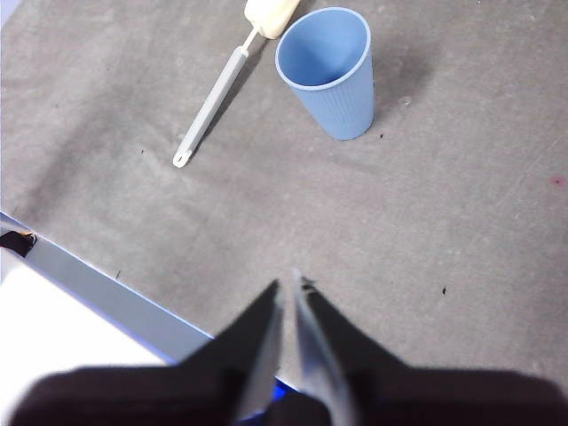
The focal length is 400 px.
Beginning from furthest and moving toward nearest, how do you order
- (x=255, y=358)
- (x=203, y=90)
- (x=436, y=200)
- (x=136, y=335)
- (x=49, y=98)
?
1. (x=49, y=98)
2. (x=203, y=90)
3. (x=136, y=335)
4. (x=436, y=200)
5. (x=255, y=358)

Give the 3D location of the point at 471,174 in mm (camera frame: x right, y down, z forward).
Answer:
(164, -34, 364)

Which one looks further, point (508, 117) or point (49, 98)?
point (49, 98)

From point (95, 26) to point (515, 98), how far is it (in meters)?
0.611

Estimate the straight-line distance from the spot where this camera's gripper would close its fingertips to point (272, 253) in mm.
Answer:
270

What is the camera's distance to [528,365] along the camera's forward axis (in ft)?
0.989

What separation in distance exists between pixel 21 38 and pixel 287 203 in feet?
2.048

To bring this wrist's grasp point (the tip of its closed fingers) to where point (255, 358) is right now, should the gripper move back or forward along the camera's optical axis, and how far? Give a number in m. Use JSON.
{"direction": "back", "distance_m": 0.052}

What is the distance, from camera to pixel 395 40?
17.36 inches

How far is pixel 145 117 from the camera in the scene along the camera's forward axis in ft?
1.735

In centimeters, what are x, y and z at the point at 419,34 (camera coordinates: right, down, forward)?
(13.8, -19.1, 43.3)

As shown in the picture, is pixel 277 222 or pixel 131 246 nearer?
pixel 277 222

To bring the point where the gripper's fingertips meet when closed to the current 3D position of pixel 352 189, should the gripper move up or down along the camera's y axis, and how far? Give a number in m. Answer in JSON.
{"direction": "up", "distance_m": 0.048}

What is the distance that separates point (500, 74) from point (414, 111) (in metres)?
0.085

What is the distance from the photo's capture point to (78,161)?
543mm

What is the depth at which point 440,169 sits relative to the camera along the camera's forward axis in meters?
0.374

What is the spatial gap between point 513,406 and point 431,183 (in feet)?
1.113

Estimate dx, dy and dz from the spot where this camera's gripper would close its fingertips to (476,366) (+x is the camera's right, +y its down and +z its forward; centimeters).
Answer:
(14.4, 9.4, 17.9)

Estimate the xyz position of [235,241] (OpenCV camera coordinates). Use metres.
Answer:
(-0.059, 0.032, 0.422)

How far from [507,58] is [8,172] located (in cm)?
65.7

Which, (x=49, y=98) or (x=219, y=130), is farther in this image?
(x=49, y=98)

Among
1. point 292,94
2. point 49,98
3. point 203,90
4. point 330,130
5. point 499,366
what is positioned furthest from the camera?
point 49,98

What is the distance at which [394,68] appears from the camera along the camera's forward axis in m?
0.429

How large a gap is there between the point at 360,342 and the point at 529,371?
0.280 metres

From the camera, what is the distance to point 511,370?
0.997ft

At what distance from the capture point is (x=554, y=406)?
5.4 centimetres

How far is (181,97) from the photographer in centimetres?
52.0
